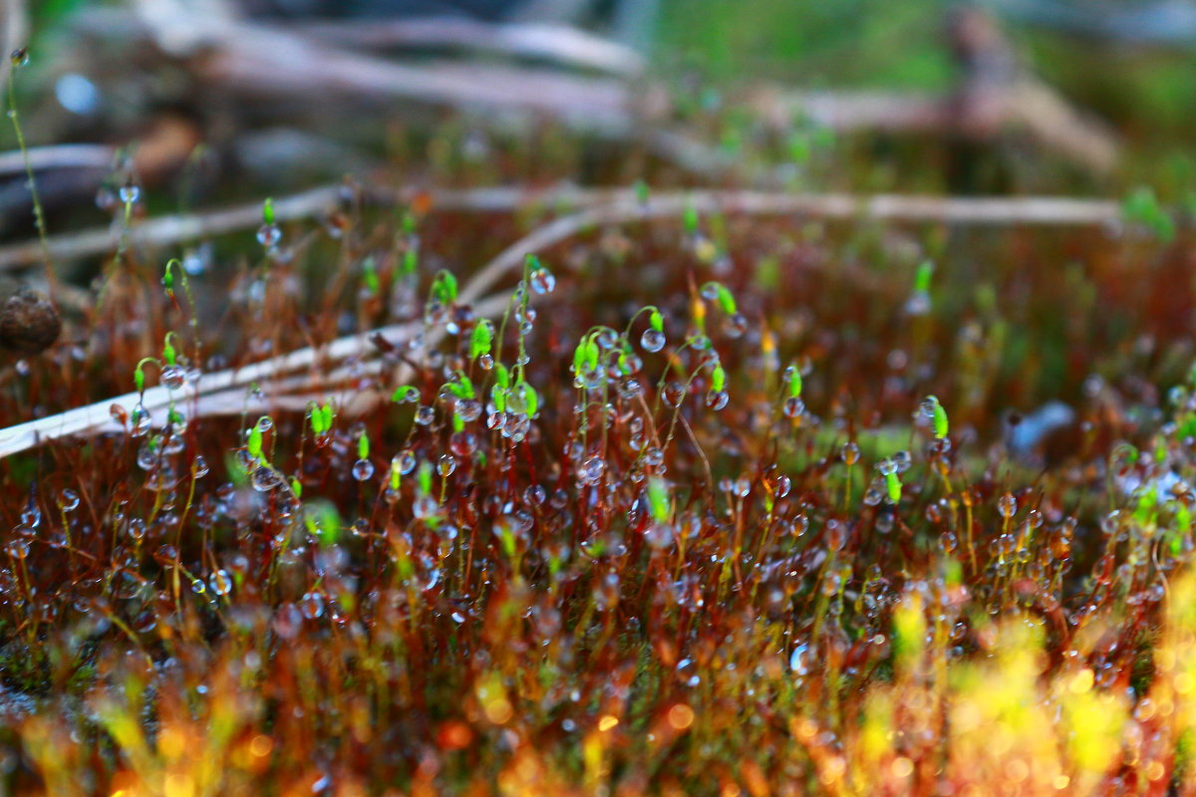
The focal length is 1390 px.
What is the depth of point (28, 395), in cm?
16.8
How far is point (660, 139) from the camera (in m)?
0.235
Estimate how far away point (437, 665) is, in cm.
14.4
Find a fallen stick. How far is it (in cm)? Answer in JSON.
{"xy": [483, 38], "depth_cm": 23.3}
